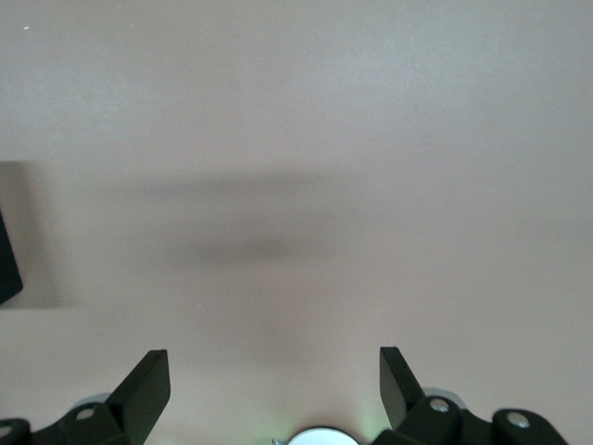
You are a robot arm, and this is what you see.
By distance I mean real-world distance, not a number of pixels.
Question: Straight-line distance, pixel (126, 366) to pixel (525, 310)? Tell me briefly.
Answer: 67.7 centimeters

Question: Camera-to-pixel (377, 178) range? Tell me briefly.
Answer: I'd estimate 50.5 centimeters.

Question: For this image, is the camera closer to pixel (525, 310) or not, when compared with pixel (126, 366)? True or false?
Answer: True

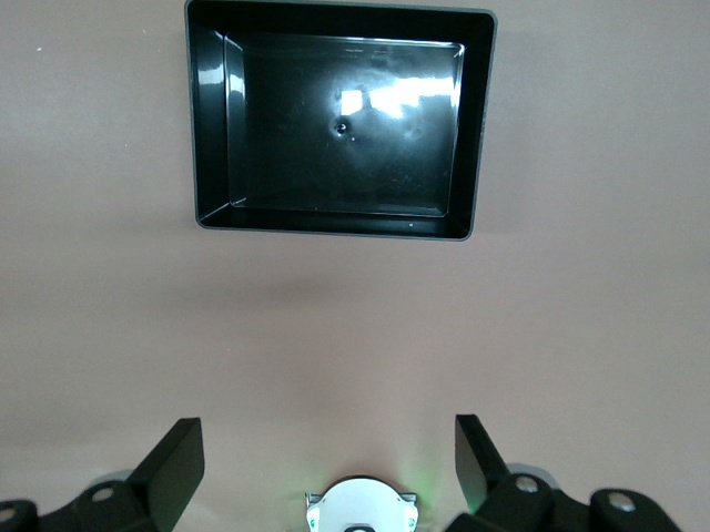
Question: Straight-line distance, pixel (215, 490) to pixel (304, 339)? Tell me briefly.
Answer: 33.6 centimeters

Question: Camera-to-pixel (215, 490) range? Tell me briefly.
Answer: I'd estimate 73.9 centimeters.

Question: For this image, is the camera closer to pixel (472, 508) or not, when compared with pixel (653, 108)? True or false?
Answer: True

